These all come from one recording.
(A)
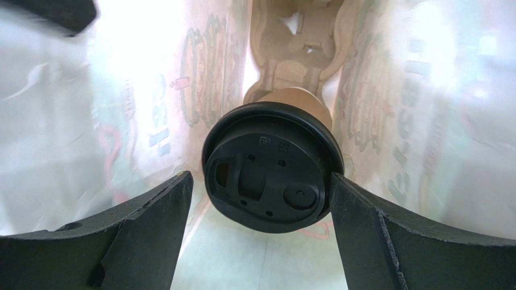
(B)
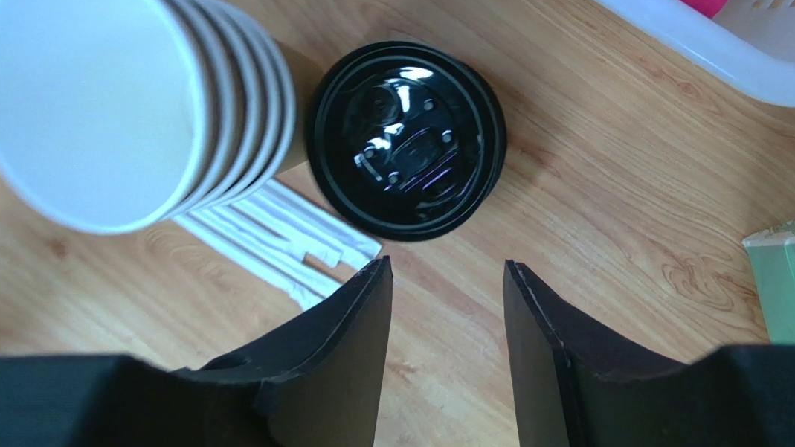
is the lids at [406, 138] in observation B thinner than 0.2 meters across Yes.
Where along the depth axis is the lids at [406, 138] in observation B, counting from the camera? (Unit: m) The lids at [406, 138] in observation B sits about 0.232 meters away.
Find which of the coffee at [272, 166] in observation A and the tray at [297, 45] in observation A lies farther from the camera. The tray is deeper.
